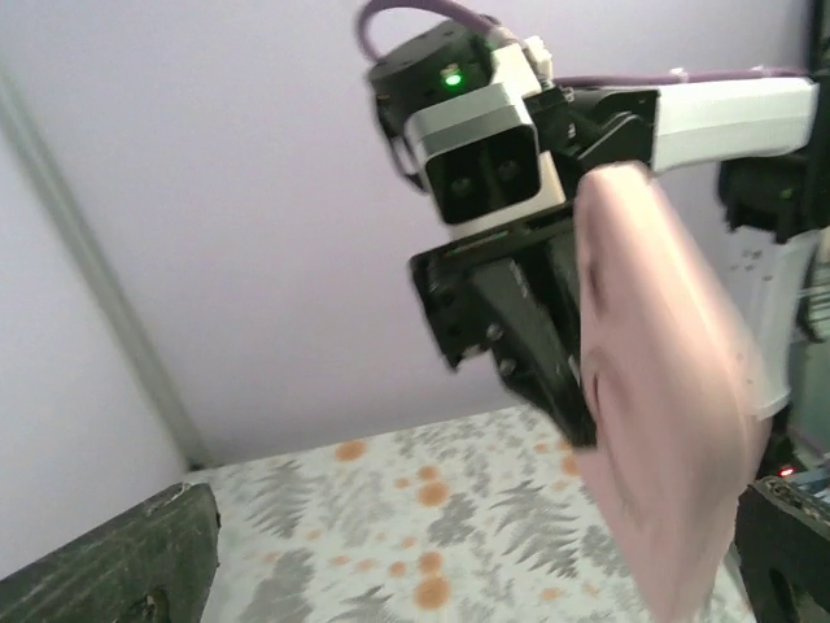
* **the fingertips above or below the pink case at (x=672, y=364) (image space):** below
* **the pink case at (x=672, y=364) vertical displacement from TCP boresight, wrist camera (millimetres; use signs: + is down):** -13
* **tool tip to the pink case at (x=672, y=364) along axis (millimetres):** 29
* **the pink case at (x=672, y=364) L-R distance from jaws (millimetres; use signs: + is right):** 41
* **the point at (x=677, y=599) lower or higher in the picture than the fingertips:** lower
